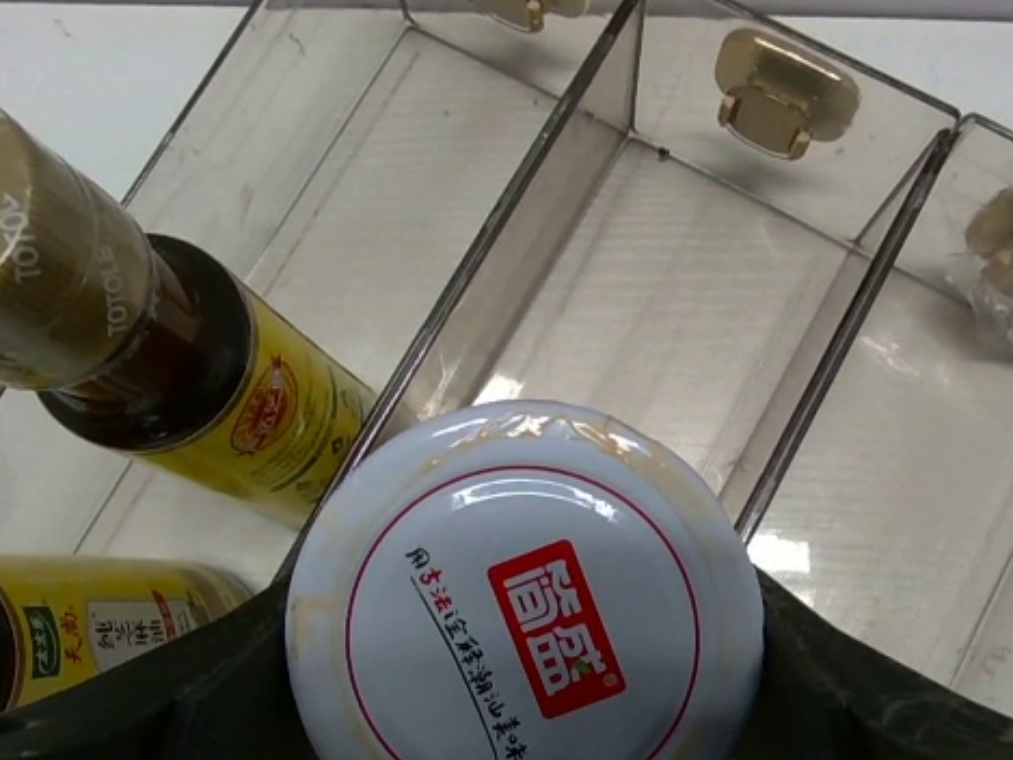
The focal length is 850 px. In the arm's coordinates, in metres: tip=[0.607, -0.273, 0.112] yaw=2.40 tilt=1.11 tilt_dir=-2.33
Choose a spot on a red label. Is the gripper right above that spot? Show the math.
Red label: at (523, 638)
Going straight down, the gripper lands at: (536, 578)
Error right in the image ≈ -0.001 m
Error up in the image ≈ -0.012 m
Image right, in the arm's axes = (cos(yaw), sin(yaw)) = (cos(2.40), sin(2.40)) = (-0.737, 0.675)
Image up, in the arm's axes = (-sin(yaw), cos(yaw)) = (-0.675, -0.737)
Move = error right * image right + error up * image up = -0.001 * (-0.737, 0.675) + (-0.012) * (-0.675, -0.737) = (0.009, 0.008) m
Goal = tip + move = (0.607, -0.273) + (0.009, 0.008) = (0.616, -0.265) m
Length of the move = sqrt(0.009^2 + 0.008^2) = 0.012 m
Lined up (within 0.02 m)? 0.012 < 0.02, so yes
